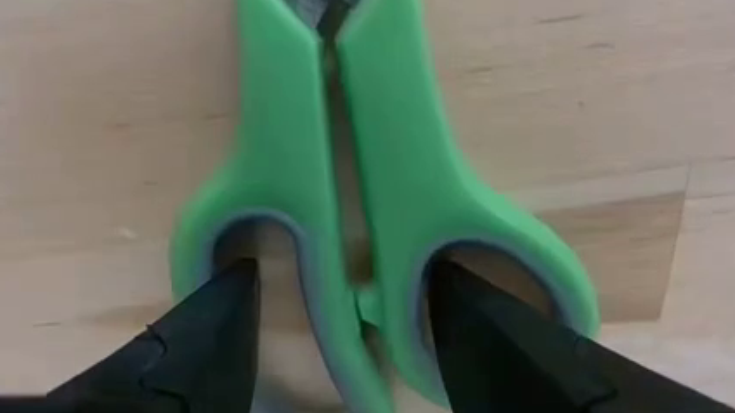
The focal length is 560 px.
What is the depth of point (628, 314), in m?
0.112
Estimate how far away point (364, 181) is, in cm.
9.2
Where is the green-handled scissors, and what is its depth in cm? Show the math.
Pixel: (437, 210)
Endpoints: (173, 242), (441, 104)
Size in pixels = sqrt((441 - 173)^2 + (242 - 104)^2) = 301 px
Real size ≈ 4.9 cm
Depth = focal length * real size / size in pixels = 560 * 4.9 / 301 = 9.1 cm
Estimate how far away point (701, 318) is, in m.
0.113
